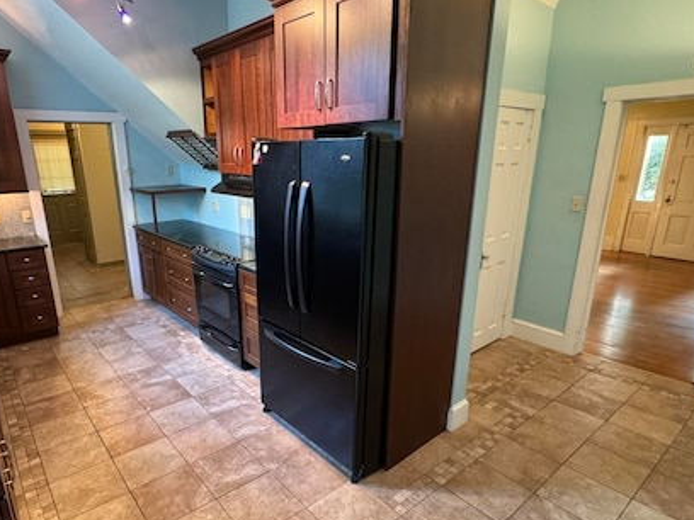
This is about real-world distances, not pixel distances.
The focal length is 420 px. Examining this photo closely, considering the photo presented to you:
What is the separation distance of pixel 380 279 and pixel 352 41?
1.12 metres

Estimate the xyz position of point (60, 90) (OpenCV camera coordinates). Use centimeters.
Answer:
(-288, -168, 403)

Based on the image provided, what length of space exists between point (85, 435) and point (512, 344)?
3577 millimetres

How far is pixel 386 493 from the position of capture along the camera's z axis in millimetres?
2219

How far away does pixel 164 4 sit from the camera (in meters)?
3.49

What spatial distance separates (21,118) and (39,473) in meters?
3.35

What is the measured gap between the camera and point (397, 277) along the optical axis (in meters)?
2.13

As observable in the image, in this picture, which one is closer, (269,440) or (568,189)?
(269,440)

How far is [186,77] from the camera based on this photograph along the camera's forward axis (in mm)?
3728

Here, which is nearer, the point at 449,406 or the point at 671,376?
the point at 449,406

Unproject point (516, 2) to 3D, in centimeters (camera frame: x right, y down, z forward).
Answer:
(116, -180, 327)

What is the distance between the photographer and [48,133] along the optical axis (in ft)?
23.4

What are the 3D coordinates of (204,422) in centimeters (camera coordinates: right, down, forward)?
(-97, 110, 269)

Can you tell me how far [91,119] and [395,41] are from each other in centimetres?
378

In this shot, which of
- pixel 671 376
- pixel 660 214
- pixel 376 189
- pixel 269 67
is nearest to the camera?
pixel 376 189

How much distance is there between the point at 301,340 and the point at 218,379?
123cm

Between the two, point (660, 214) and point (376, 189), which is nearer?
point (376, 189)

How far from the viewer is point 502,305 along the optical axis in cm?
409

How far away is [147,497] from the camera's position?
2.05m

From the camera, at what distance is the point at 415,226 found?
7.07 ft

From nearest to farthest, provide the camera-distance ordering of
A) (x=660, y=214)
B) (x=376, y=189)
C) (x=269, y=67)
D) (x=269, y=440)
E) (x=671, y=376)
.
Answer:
(x=376, y=189) < (x=269, y=440) < (x=269, y=67) < (x=671, y=376) < (x=660, y=214)

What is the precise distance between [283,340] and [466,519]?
133 centimetres

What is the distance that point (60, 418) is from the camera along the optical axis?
2.61m
